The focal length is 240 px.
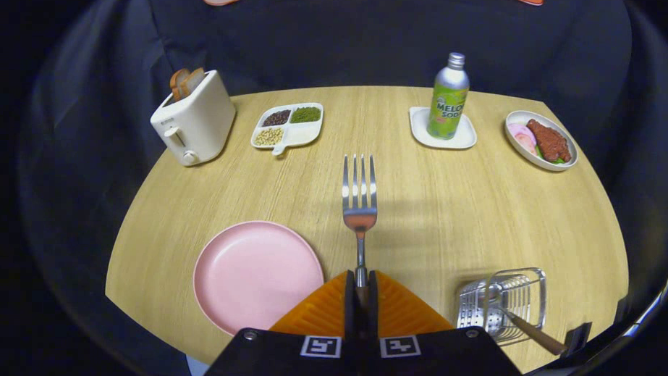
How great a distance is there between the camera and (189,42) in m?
0.628

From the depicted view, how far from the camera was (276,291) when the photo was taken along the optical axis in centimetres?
30.0

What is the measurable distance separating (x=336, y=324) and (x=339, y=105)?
1.924ft

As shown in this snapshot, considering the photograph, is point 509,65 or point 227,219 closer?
point 227,219

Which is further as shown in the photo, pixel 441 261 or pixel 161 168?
pixel 161 168

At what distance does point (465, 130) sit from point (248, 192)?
0.472 meters

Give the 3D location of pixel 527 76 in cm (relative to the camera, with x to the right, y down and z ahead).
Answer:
(58.1, -39.2, 46.1)

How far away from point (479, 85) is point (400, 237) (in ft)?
1.984

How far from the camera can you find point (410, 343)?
62 mm

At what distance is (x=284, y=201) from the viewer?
409mm

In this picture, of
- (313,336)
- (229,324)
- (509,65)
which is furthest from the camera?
(509,65)

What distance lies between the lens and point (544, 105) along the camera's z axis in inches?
18.66

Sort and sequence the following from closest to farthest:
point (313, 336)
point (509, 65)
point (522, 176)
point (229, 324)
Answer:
point (313, 336) < point (229, 324) < point (522, 176) < point (509, 65)

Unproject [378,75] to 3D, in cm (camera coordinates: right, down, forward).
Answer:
(13.0, -39.6, 64.5)

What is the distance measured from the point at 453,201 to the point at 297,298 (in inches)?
11.44

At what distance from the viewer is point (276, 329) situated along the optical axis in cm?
8.0

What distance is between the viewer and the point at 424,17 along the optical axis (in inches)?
17.03

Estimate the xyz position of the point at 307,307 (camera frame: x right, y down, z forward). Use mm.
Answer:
(-14, 65, 100)

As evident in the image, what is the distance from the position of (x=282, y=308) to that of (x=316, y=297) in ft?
0.727

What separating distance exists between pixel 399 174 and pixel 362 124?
179 mm

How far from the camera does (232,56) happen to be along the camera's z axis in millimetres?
689

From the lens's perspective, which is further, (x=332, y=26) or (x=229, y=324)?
(x=332, y=26)

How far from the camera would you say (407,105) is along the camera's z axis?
1.771ft
